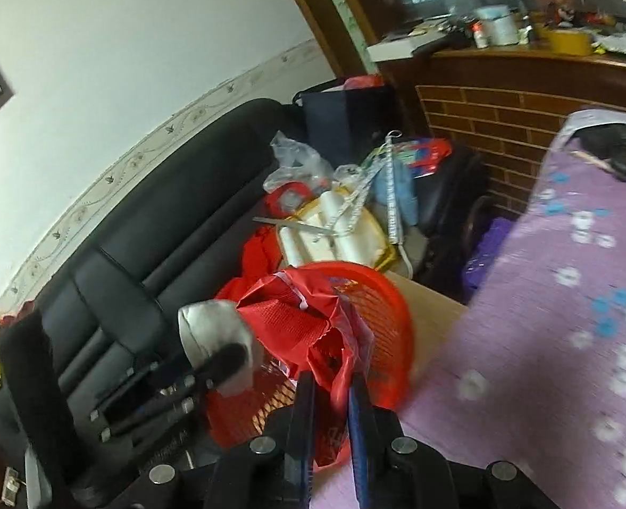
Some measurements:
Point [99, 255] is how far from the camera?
91.7 cm.
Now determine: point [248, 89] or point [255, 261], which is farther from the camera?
Point [248, 89].
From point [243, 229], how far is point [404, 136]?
65.5 cm.
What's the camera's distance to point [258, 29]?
118.8 cm.
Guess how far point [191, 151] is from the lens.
105.8 cm.
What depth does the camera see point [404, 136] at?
110.1 cm.
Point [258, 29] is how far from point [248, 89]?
30.5 cm.
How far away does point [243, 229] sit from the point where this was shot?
107.2 cm.
